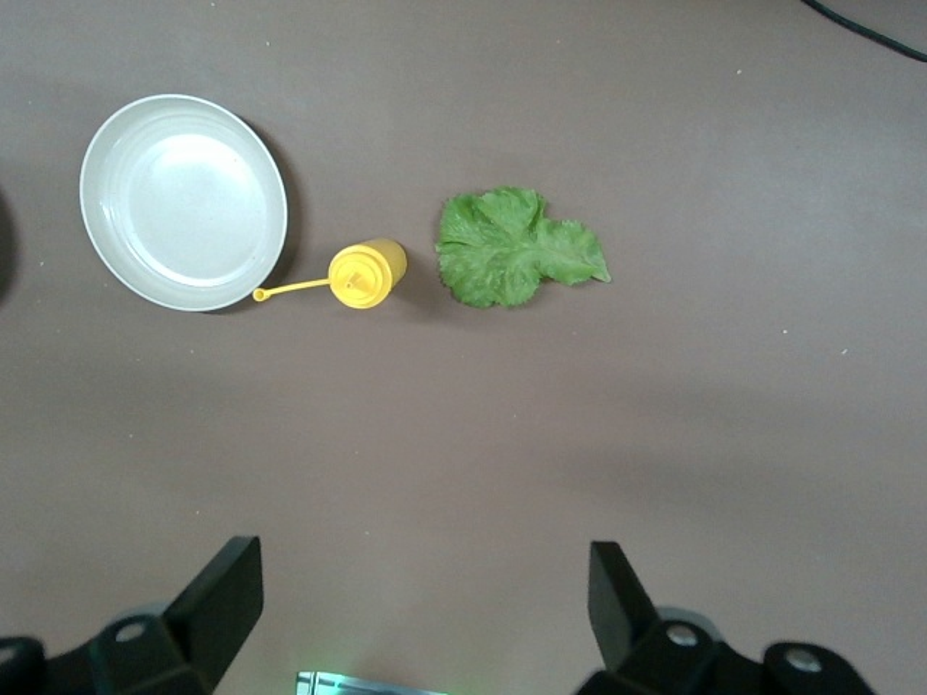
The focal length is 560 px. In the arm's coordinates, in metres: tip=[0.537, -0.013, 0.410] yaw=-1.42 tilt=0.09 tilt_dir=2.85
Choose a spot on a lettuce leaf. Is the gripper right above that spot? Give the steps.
Lettuce leaf: at (513, 249)
Going straight down, the gripper lands at: (468, 328)
Gap right in the picture: about 0.044 m
Gap up in the picture: about 0.078 m
Picture right, in the arm's axes = (cos(yaw), sin(yaw)) = (cos(-1.42), sin(-1.42)) = (0.150, -0.989)
Picture up, in the arm's axes = (-sin(yaw), cos(yaw)) = (0.989, 0.150)
Move = gap right * picture right + gap up * picture up = 0.044 * (0.150, -0.989) + 0.078 * (0.989, 0.150) = (0.084, -0.032) m
New position = tip + move = (0.537, -0.013) + (0.084, -0.032) = (0.621, -0.045) m
Distance to move = sqrt(0.084^2 + (-0.032)^2) = 0.090 m
Lined up (within 0.02 m)? 0.090 >= 0.02, so no
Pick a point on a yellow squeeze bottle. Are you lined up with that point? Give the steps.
Yellow squeeze bottle: at (368, 272)
Going straight down, the gripper lands at: (468, 328)
Gap right in the picture: about -0.068 m
Gap up in the picture: about 0.066 m
Picture right, in the arm's axes = (cos(yaw), sin(yaw)) = (cos(-1.42), sin(-1.42)) = (0.150, -0.989)
Picture up, in the arm's axes = (-sin(yaw), cos(yaw)) = (0.989, 0.150)
Move = gap right * picture right + gap up * picture up = -0.068 * (0.150, -0.989) + 0.066 * (0.989, 0.150) = (0.055, 0.077) m
New position = tip + move = (0.537, -0.013) + (0.055, 0.077) = (0.592, 0.064) m
Distance to move = sqrt(0.055^2 + 0.077^2) = 0.095 m
Lined up (within 0.02 m)? 0.095 >= 0.02, so no
